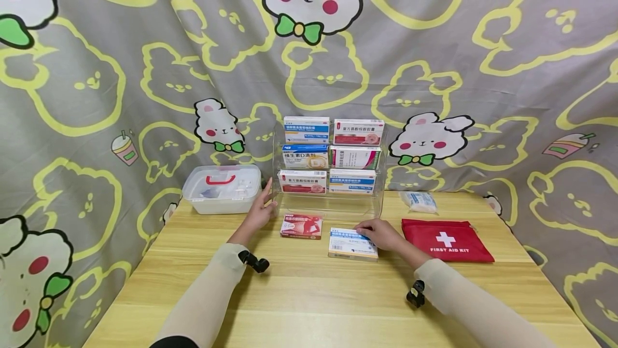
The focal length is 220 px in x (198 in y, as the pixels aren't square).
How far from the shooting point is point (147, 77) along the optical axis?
0.54 metres

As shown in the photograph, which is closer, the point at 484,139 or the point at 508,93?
the point at 508,93

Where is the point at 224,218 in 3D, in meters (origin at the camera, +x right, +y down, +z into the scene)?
(-0.262, 0.149, 0.697)

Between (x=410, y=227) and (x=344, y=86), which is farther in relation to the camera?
(x=410, y=227)

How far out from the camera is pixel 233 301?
507 mm

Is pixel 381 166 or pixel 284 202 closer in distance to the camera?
pixel 381 166

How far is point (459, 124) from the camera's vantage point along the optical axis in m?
0.59

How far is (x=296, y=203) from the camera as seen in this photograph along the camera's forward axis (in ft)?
2.41

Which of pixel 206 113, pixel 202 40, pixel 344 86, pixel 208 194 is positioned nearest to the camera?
pixel 202 40

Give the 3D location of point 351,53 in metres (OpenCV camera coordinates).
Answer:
(0.096, -0.303, 0.506)

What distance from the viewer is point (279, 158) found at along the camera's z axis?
67.4cm

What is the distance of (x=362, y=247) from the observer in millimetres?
574

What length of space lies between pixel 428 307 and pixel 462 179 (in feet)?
1.42

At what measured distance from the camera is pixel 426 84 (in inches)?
21.14

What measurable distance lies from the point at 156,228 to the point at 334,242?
0.50m

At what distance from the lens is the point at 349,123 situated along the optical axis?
599 mm

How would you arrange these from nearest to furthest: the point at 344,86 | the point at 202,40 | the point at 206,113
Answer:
1. the point at 202,40
2. the point at 344,86
3. the point at 206,113

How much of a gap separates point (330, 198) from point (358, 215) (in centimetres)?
11.4

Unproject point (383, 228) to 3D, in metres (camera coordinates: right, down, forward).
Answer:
(0.179, 0.142, 0.539)

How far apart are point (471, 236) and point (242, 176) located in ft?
2.21

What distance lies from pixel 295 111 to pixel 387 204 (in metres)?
0.43

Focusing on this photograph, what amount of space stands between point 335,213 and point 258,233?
23.9 centimetres

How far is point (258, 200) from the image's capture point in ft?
1.99
